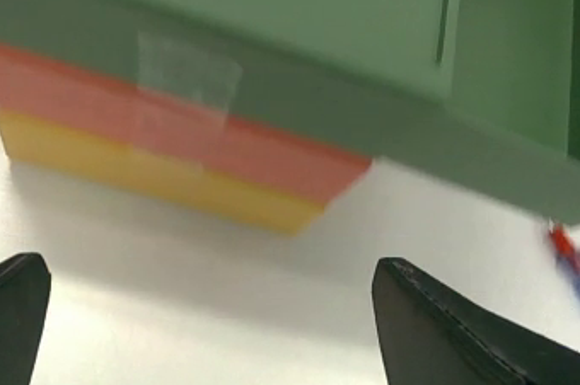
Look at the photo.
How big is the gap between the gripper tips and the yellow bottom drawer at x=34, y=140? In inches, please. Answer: My estimate: 10.2in.
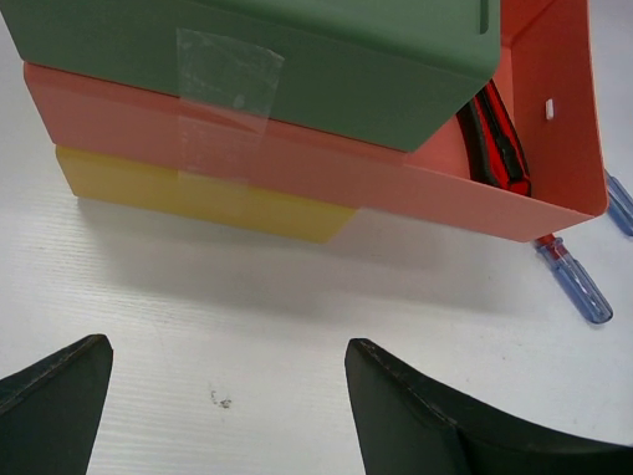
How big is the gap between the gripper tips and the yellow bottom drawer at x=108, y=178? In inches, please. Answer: My estimate: 8.5in.
